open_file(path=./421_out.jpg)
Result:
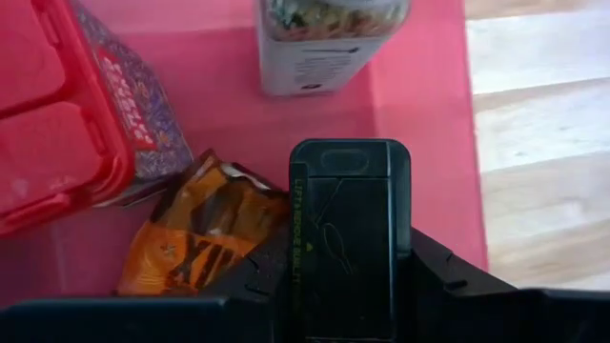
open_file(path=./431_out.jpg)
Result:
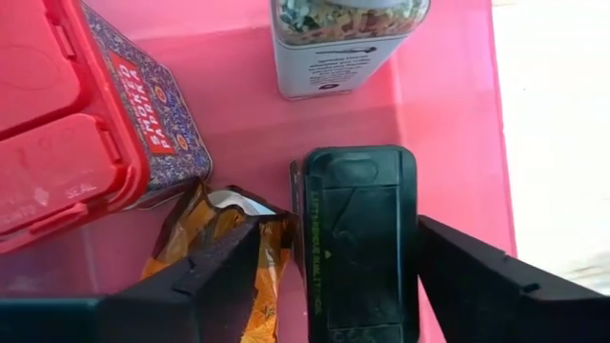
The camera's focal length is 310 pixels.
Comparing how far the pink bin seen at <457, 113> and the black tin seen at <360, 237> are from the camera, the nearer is the black tin.
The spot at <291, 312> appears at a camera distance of 16.4 centimeters.
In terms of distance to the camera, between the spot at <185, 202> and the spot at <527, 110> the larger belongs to the spot at <527, 110>.
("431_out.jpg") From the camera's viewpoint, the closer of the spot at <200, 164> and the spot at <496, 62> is the spot at <200, 164>.
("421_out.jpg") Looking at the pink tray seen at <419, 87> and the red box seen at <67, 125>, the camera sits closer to the red box.
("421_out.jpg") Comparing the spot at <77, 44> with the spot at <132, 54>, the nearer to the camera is the spot at <77, 44>.
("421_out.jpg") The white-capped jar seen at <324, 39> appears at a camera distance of 8.9 centimeters.
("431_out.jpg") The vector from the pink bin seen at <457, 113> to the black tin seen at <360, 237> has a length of 12.0 centimeters.
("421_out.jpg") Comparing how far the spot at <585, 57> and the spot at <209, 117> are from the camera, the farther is the spot at <585, 57>.
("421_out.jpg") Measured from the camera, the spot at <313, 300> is 7.5 centimeters away.
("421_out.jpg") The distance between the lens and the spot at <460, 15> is 17.6 centimeters.
